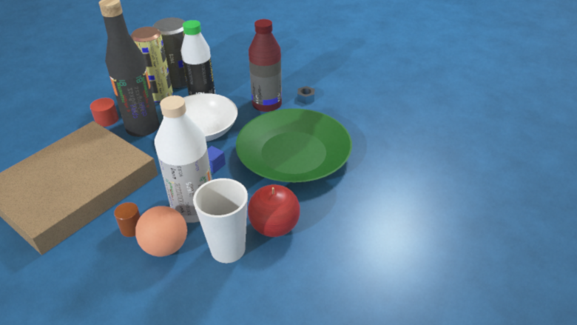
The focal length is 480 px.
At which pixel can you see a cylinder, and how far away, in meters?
(127, 218), 0.648 meters

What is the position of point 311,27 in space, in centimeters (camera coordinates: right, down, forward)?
(5.3, -32.2, 115.2)

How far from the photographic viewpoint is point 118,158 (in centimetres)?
74.4

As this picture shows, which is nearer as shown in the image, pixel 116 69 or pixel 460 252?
pixel 460 252

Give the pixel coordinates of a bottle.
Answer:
[128, 73]

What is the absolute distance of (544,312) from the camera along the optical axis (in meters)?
0.58

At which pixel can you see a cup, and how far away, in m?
(224,226), 0.578 m

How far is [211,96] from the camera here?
0.88m

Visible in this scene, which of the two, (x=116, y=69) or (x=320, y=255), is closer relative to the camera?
(x=320, y=255)

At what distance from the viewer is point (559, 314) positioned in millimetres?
579

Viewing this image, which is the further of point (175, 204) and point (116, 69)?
point (116, 69)

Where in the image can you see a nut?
(305, 95)

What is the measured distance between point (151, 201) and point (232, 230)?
19.5cm

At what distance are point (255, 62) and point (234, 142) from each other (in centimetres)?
14.2

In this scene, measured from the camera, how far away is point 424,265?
0.63m

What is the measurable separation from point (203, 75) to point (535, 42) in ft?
2.44

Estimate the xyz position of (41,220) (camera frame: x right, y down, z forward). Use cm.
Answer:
(-33.8, 7.9, 64.9)

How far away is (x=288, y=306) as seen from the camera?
0.59m

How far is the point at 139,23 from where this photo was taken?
1177mm

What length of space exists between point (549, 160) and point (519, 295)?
288 mm

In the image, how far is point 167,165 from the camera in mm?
623
